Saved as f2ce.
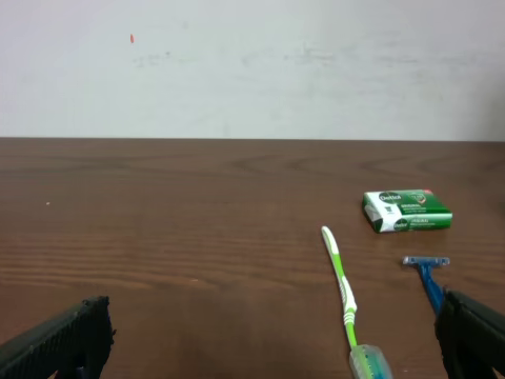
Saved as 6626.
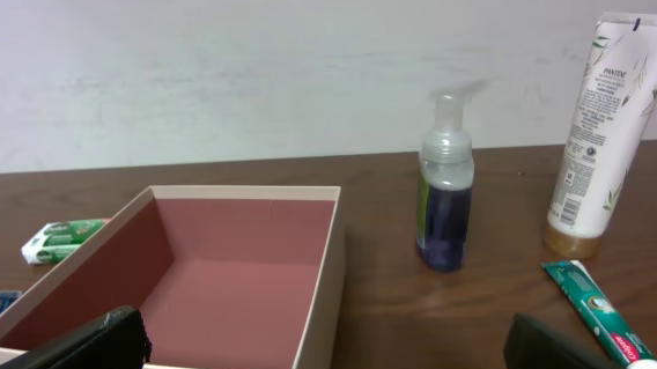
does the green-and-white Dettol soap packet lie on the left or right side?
left
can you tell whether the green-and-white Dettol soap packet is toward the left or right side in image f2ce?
right
